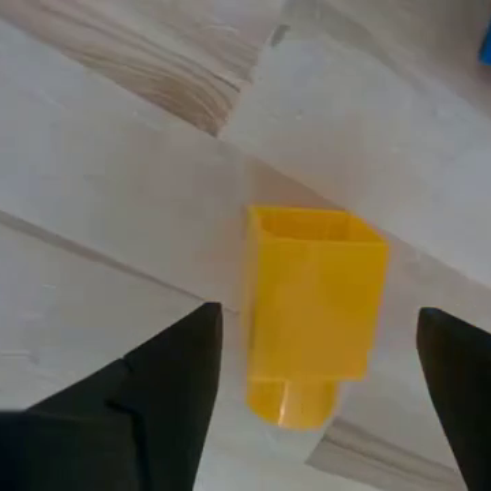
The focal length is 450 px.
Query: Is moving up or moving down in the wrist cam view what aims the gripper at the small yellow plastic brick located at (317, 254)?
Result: up
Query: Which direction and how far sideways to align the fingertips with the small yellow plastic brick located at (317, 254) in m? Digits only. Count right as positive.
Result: -0.002
